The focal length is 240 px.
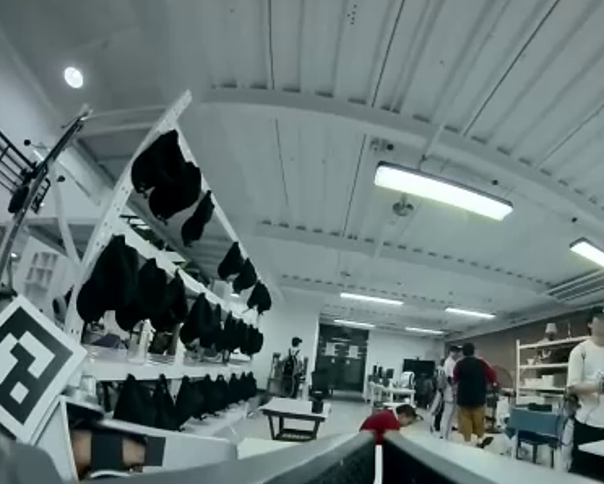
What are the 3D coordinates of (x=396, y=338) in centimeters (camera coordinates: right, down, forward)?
(217.8, 223.7, 511.1)

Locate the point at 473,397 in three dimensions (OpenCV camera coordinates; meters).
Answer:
(2.210, 2.004, 2.238)

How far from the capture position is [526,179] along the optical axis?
4.894 feet

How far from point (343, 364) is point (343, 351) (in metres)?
0.299

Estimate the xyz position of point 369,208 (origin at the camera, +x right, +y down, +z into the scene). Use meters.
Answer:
(0.760, -0.408, 2.838)

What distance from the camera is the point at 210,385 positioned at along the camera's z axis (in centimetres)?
128.9

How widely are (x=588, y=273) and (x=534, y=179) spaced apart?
2.899 meters

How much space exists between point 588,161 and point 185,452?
2797mm

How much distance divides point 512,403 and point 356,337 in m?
3.911

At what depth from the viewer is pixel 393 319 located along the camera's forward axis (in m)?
4.872

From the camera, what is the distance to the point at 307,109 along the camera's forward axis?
174.4 cm

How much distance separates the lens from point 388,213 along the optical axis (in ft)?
9.275

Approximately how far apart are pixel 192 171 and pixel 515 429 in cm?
365.7

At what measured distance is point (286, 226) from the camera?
11.825 feet

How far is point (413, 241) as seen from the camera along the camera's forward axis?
318.3cm

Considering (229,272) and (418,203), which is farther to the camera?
(418,203)

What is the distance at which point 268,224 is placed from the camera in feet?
11.950

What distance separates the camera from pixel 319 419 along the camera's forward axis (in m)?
1.980

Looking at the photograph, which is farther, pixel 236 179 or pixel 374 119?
pixel 236 179

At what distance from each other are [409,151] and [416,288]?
325.0 cm

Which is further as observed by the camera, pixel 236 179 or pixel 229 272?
pixel 236 179
